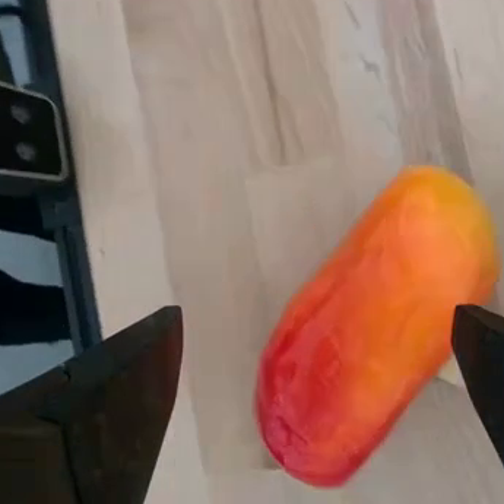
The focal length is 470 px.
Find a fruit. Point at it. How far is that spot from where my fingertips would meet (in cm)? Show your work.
Where the fingertips would meet: at (316, 324), depth ≈ 10.9 cm
Fruit: at (358, 348), depth ≈ 14.8 cm
Forward = object depth - fingertip depth = 14.8 - 10.9 = 3.9 cm
Right of the fingertips ≈ 1.7 cm
Down from the fingertips ≈ 1.4 cm
Distance = √(forward² + right² + down²) = √(3.9² + 1.7² + 1.4²) = 4.5 cm
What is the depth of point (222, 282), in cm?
21.9
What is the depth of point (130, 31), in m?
0.232
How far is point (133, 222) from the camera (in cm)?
23.4
